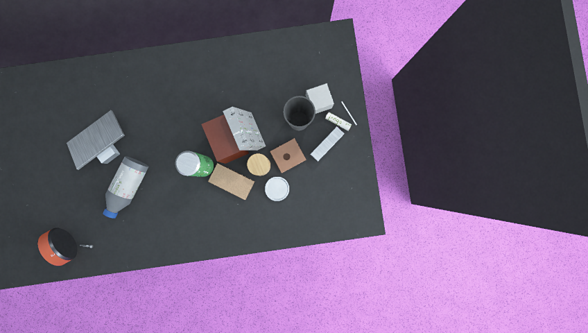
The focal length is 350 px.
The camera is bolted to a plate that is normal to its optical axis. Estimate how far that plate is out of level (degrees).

3 degrees

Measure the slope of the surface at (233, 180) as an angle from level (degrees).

0 degrees

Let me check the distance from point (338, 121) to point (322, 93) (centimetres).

8 cm

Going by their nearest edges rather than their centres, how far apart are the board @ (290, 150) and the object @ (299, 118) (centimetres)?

2 cm

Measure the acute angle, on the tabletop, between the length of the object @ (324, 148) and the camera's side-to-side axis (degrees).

46 degrees

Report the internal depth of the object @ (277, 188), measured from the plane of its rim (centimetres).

1 cm

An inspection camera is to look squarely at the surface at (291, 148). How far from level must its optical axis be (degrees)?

90 degrees

